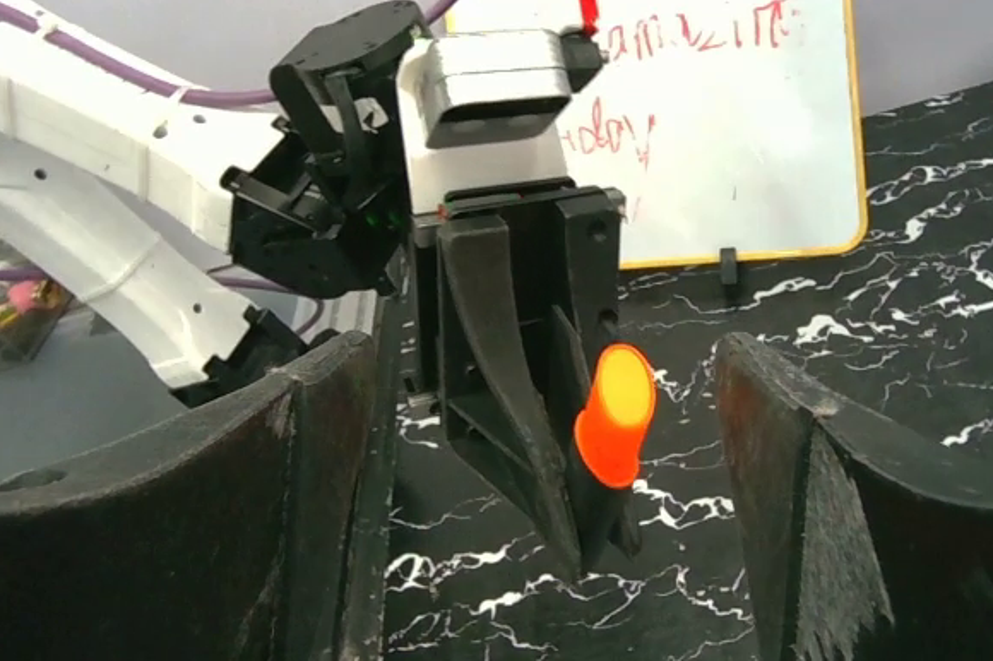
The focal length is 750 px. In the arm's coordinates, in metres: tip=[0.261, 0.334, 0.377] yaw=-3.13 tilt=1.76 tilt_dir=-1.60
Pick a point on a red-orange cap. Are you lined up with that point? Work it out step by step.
Red-orange cap: at (612, 425)
Going straight down, the gripper lands: below the picture
Error right in the picture ≈ 0.005 m
Error up in the picture ≈ 0.017 m
Picture right, in the arm's axes = (cos(yaw), sin(yaw)) = (cos(-3.13), sin(-3.13)) = (-1.000, -0.012)
Picture up, in the arm's axes = (-sin(yaw), cos(yaw)) = (0.012, -1.000)
Move = error right · picture right + error up · picture up = 0.005 · (-1.000, -0.012) + 0.017 · (0.012, -1.000) = (-0.005, -0.017) m
Goal = tip + move = (0.261, 0.334) + (-0.005, -0.017) = (0.256, 0.317) m
Distance to move = √((-0.005)² + (-0.017)²) = 0.018 m
Lined up (within 0.02 m)? 0.018 < 0.02, so yes
